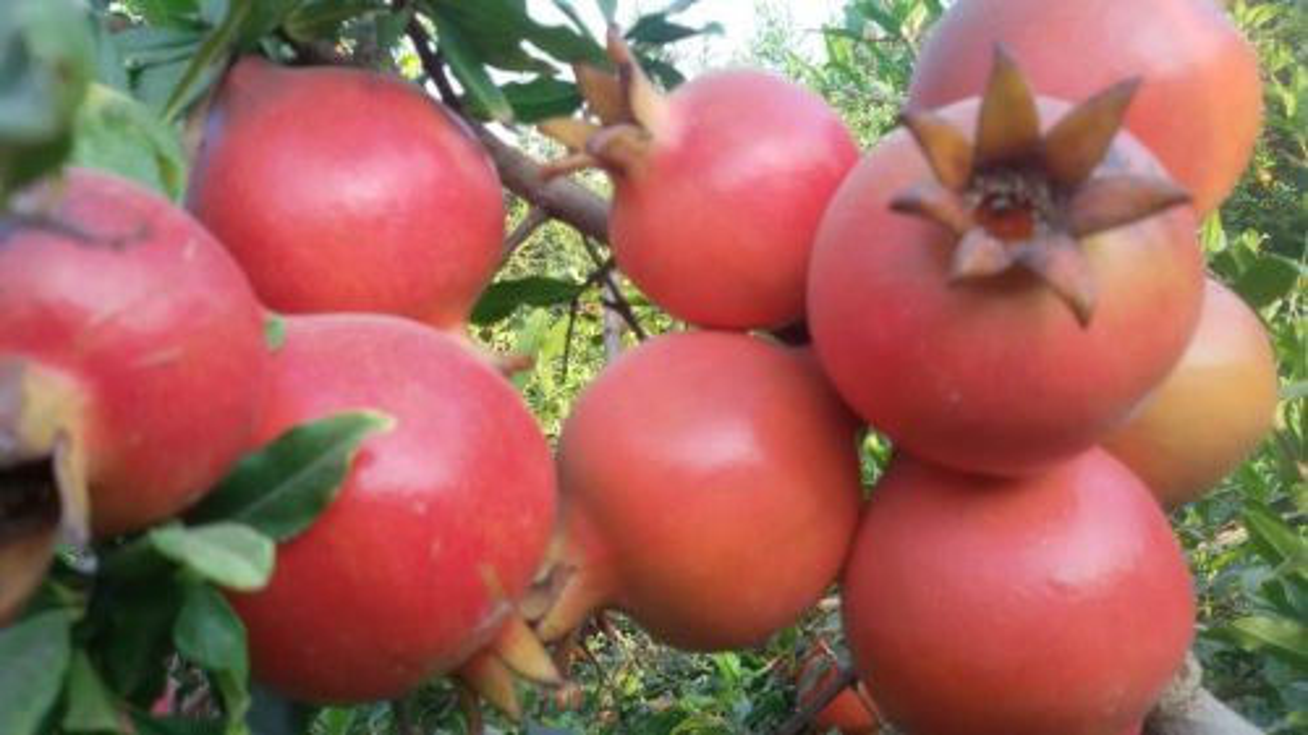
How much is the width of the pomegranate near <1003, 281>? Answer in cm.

8.5 cm

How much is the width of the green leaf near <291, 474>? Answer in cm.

1.8 cm

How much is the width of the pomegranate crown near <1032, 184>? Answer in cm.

5.6 cm

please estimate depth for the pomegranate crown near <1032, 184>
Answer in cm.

47.5 cm

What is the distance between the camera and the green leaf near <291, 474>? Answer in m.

0.456 m

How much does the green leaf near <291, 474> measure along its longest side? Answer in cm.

4.6 cm

